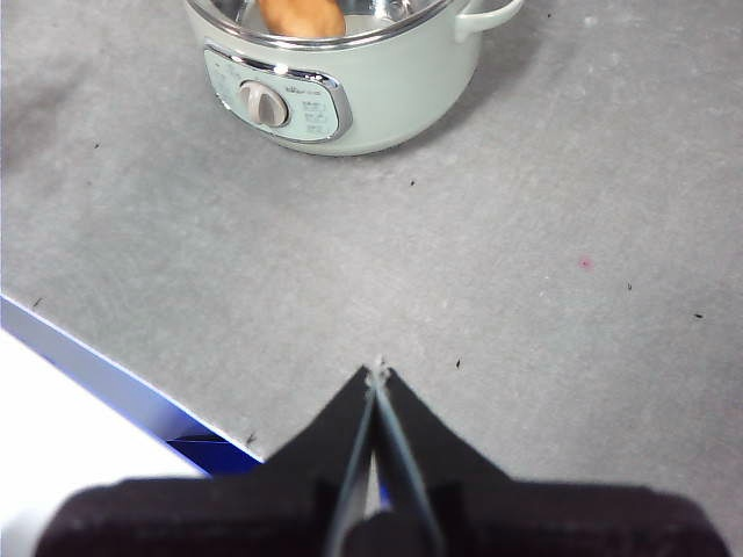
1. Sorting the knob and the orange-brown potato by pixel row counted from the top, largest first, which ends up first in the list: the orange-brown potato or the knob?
the knob
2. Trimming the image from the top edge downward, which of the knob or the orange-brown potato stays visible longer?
the knob
